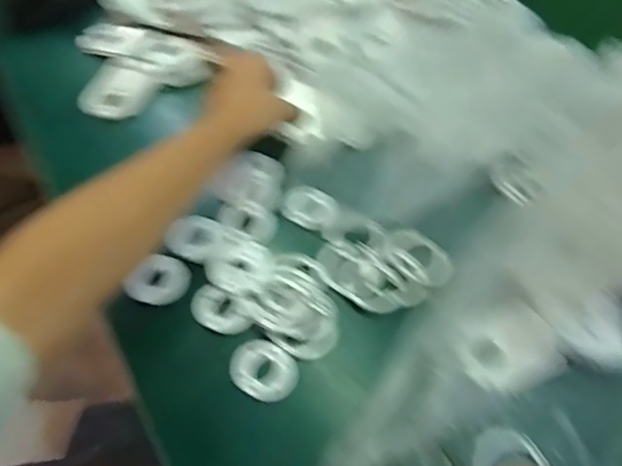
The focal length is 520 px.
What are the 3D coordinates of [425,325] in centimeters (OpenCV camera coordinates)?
(9.3, 7.5, 42.1)

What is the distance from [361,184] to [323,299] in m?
0.132

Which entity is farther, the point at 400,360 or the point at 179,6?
the point at 179,6

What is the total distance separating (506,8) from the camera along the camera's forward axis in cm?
58.6

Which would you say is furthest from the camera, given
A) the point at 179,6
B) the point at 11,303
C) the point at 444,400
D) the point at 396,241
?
the point at 179,6

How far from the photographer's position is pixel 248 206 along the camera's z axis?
50.0 centimetres

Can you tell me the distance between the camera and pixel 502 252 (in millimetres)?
433

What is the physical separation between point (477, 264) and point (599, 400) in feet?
0.464

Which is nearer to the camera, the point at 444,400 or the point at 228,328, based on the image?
the point at 444,400

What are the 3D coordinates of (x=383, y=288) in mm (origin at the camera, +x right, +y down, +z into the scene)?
(64, 49, 459)

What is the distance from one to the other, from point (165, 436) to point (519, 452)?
0.912 feet

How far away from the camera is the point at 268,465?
15.97 inches

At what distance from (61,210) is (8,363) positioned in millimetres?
111

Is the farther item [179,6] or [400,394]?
[179,6]

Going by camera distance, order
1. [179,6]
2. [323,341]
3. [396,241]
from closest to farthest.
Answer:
[323,341], [396,241], [179,6]

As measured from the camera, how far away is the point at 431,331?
416 mm

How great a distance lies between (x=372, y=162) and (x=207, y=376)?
0.263 metres

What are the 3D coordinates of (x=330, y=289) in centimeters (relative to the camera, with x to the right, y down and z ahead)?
(1.7, 5.0, 45.8)

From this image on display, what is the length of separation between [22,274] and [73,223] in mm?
44

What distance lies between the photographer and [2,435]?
919mm

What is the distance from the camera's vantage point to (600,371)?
0.421 metres

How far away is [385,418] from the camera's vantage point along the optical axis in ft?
1.257

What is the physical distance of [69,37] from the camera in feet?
2.172
